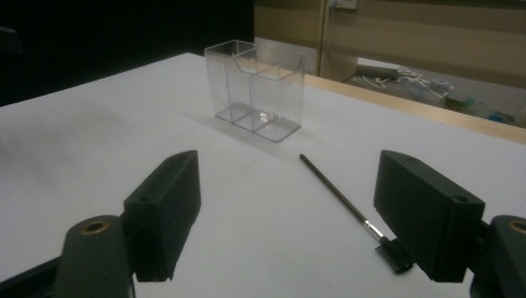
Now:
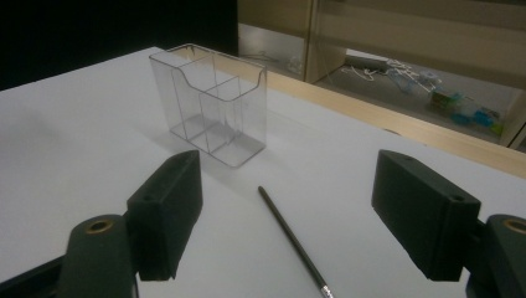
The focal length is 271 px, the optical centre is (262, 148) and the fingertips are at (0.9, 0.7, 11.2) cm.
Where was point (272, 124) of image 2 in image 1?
[305, 109]
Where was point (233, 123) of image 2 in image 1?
[273, 106]
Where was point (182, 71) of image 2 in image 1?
[235, 59]
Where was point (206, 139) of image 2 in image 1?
[250, 120]
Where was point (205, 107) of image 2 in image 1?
[253, 88]
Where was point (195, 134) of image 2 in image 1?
[239, 117]
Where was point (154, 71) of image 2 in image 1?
[207, 63]
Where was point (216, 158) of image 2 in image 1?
[259, 135]
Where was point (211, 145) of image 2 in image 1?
[254, 125]
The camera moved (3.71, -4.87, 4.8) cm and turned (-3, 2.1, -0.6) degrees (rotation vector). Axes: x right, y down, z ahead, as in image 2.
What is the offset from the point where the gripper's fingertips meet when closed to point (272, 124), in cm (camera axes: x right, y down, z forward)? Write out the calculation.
In image 1: (305, 109)
Lens distortion: small
Without the rotation = (305, 109) rotated by (3, -2.1, 0.6) degrees = (296, 95)
Disparity in y = 95 - 124 = -29 px
Pixels from centre = 95 - 148 = -53 px
Depth = (focal length * move down - pixels from centre * move ahead) / disparity = (271 * (-4.87) - (-53) * 4.8) / (-29) = (-1319.77 - (-254.4)) / (-29) = -1065.37 / (-29) = 36.7 cm
Right of the camera = (x - centre x) * depth / focal length = (272 - 262) * 36.7 / 271 = 1.4 cm
Down from the camera = (y - centre y) * depth / focal length = (124 - 148) * 36.7 / 271 = -3.3 cm
From the fingertips = (right, down, depth) - fingertips = (1.4, -3.3, 36.7) - (0.9, 0.7, 11.2) = (0.5, -4.0, 25.5) cm
Is that point where the fingertips would close? no
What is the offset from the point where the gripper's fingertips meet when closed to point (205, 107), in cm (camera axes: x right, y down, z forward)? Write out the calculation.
In image 1: (253, 88)
Lens distortion: small
Without the rotation = (253, 88) rotated by (3, -2.1, 0.6) degrees = (244, 73)
Disparity in x = 244 - 205 = 39 px
Pixels from centre = 244 - 262 = -18 px
Depth = (focal length * move right - pixels from centre * move ahead) / disparity = (271 * 3.71 - (-18) * 4.8) / 39 = (1005.41 - (-86.4)) / 39 = 1091.81 / 39 = 28.0 cm
Right of the camera = (x - centre x) * depth / focal length = (205 - 262) * 28.0 / 271 = -5.9 cm
Down from the camera = (y - centre y) * depth / focal length = (107 - 148) * 28.0 / 271 = -4.2 cm
From the fingertips = (right, down, depth) - fingertips = (-5.9, -4.2, 28.0) - (0.9, 0.7, 11.2) = (-6.8, -4.9, 16.8) cm
Is that point where the fingertips would close? no
